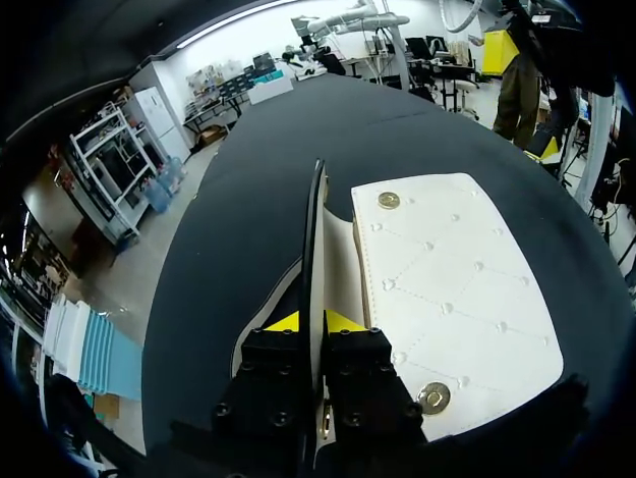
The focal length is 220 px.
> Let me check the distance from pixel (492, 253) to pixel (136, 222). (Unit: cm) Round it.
390
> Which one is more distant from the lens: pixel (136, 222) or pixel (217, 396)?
pixel (136, 222)
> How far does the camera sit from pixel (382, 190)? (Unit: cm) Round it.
20
